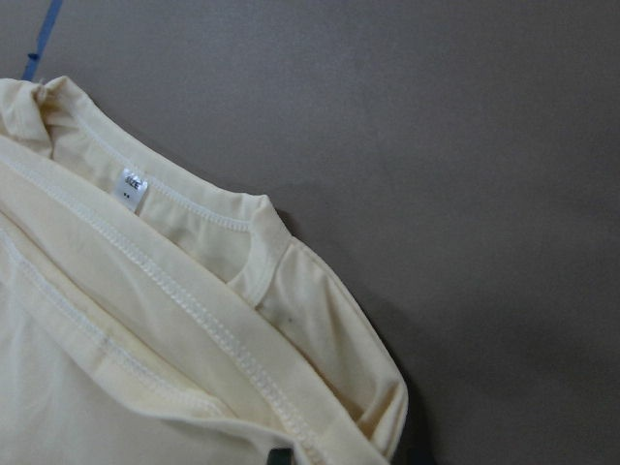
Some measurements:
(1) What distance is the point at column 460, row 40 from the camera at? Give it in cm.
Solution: 16.7
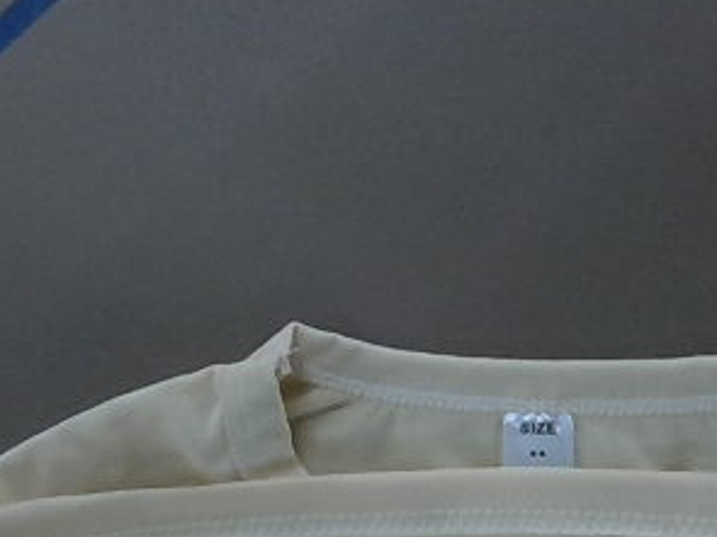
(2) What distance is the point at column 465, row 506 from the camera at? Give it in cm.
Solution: 32.0
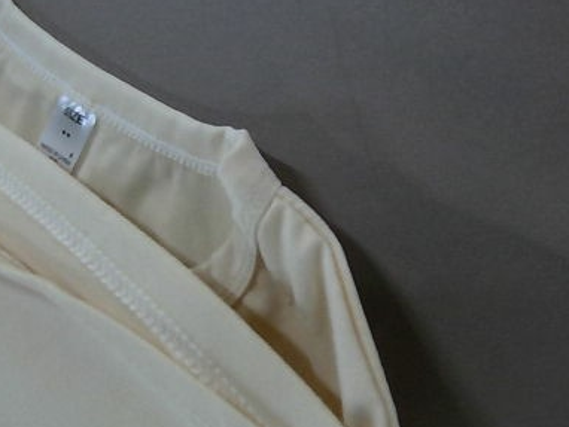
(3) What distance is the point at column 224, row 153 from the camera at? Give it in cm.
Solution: 21.5
